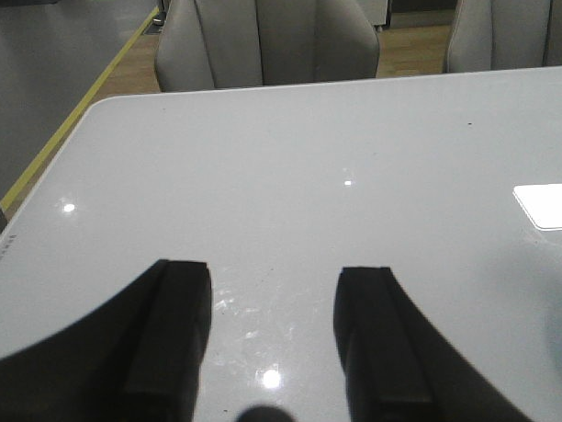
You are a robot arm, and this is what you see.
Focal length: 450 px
1. Camera-to-spot at pixel (x=142, y=184) range?
About 0.610 m
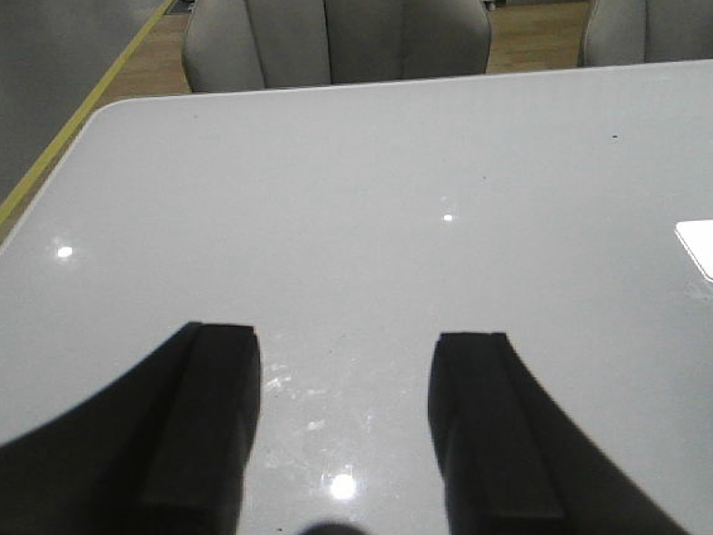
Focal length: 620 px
2. Camera-to-spot at pixel (x=288, y=255) range?
About 0.554 m
